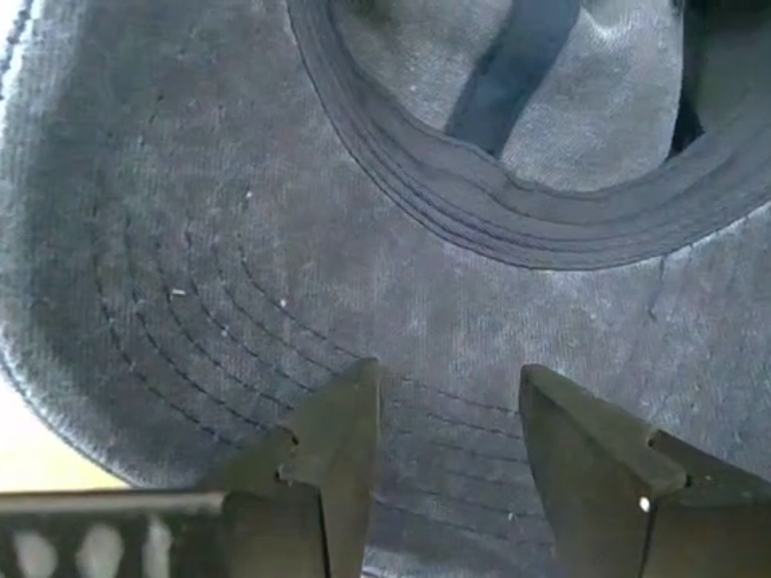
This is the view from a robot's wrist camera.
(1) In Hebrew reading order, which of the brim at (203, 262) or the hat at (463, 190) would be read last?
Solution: the brim
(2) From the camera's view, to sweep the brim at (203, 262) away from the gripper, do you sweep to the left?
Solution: yes
